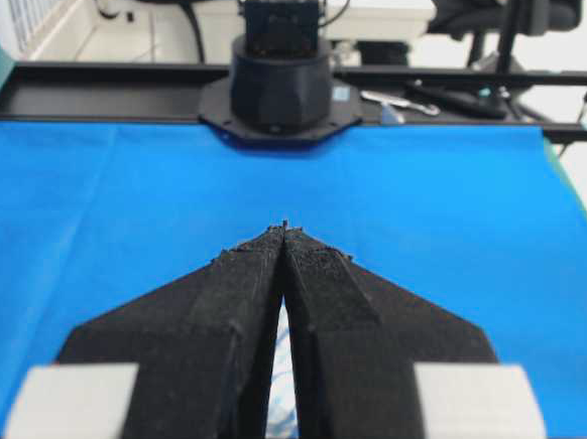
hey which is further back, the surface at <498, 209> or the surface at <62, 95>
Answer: the surface at <62, 95>
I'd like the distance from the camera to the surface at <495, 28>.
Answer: 83.8 inches
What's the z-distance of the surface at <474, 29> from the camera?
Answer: 84.0 inches
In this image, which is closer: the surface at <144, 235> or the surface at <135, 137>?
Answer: the surface at <144, 235>
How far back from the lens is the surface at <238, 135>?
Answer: 29.6 inches
